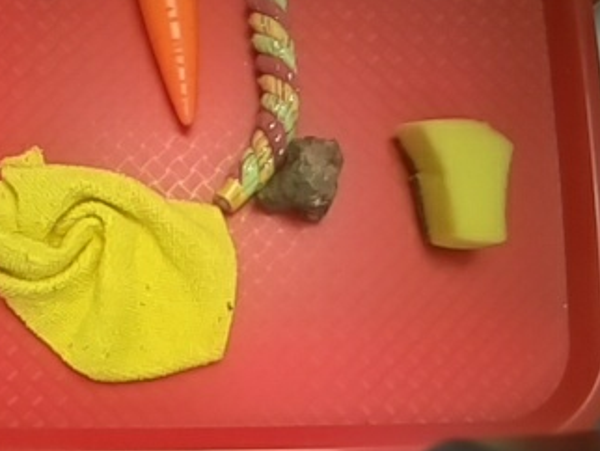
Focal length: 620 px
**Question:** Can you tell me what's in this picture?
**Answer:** A red tray holds a crumpled yellow cloth, a pointed orange object, a twisted multicoloured rope-like piece, a dark rocky lump and a yellow sponge.

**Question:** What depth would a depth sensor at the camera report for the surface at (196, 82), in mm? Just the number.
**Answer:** 286

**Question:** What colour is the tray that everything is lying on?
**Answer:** The tray is red.

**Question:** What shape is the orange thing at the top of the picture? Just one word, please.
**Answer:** Cone

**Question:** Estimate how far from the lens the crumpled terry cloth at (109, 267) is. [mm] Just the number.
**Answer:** 257

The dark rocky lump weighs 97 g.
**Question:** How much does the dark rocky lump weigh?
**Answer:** The dark rocky lump weighs 97 g.

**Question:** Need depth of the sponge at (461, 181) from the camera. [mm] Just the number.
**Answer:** 281

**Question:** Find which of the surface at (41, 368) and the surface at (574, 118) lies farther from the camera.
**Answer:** surface at (574, 118)

